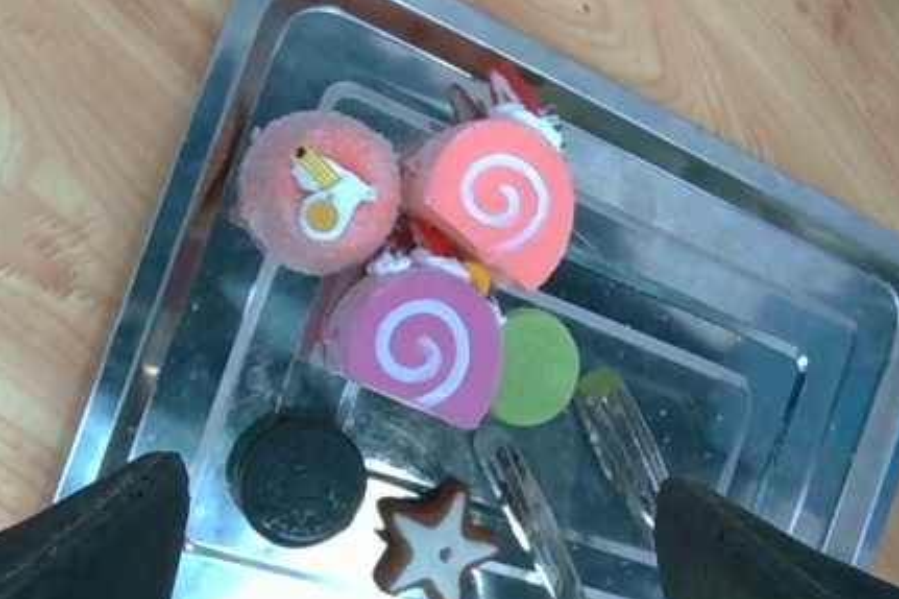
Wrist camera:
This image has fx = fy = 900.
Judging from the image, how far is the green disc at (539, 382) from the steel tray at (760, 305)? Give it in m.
About 0.116 meters, straight-line.
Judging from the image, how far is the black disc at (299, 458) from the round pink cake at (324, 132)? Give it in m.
About 0.111 meters, straight-line.
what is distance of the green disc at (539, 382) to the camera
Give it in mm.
I'd estimate 350 millimeters.
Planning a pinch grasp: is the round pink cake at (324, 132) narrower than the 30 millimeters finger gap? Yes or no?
No
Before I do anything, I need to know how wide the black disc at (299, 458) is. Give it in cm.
Somewhere near 4.8 centimeters.
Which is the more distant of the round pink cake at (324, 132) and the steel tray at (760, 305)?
It's the steel tray.
